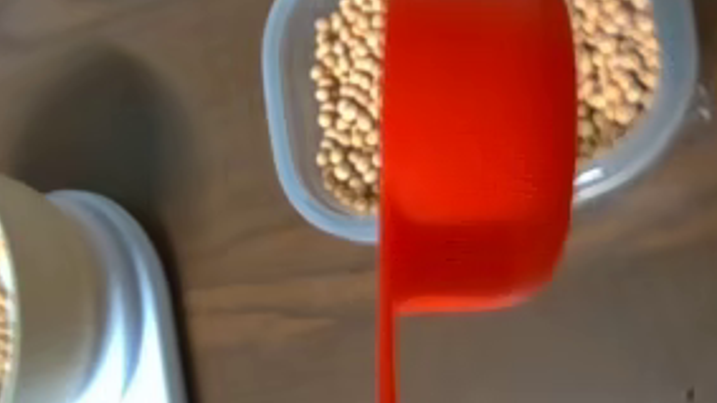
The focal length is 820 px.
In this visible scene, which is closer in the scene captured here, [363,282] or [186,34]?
[363,282]

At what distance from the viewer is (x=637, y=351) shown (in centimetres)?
31.8

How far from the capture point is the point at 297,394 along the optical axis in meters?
0.41

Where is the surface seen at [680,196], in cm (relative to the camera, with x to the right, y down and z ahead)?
(12.4, -0.2, 31.4)

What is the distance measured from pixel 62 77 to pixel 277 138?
0.823 feet

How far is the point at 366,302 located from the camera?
388 mm

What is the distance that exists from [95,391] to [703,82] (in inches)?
12.98

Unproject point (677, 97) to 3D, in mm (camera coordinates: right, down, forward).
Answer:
(98, -32, 251)

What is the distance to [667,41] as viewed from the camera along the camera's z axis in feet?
0.83

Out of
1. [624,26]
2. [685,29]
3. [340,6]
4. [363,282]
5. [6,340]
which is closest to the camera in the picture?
[685,29]

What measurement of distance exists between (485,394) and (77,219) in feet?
0.78

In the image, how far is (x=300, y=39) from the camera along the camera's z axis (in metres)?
0.34

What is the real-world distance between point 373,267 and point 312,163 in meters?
0.08

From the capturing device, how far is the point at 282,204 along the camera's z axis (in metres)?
0.42

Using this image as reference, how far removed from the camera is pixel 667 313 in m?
0.31

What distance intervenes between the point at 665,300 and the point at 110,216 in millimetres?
295

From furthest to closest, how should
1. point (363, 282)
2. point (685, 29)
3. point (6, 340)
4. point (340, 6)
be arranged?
point (6, 340)
point (363, 282)
point (340, 6)
point (685, 29)

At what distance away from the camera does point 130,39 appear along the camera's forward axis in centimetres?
49.0

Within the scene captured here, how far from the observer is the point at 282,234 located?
41.8 centimetres

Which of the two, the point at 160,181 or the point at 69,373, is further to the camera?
the point at 160,181

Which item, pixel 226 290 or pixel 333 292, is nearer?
pixel 333 292

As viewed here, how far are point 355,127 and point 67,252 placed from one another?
0.17 m

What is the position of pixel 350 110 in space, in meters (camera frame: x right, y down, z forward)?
(-0.003, -0.036, 0.332)
